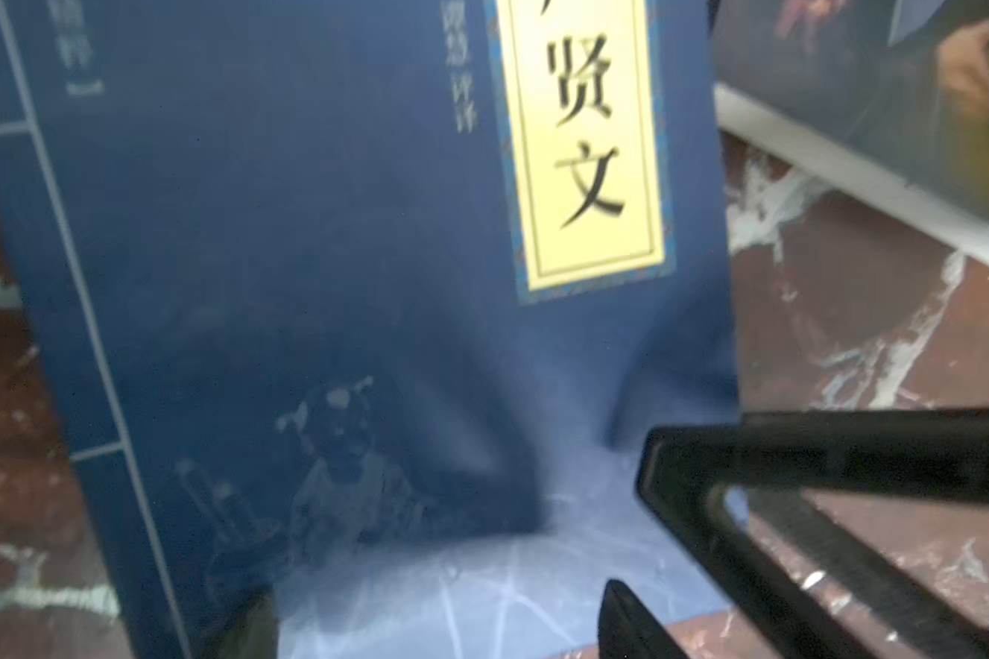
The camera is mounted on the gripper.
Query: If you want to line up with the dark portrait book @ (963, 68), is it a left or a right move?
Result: right
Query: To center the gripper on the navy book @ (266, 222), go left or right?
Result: left
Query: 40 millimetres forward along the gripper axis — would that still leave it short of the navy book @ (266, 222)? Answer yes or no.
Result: no
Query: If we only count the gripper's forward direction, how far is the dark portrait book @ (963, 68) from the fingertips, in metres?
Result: 0.074 metres
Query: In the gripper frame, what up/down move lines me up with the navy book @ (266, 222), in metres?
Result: 0.063 metres up
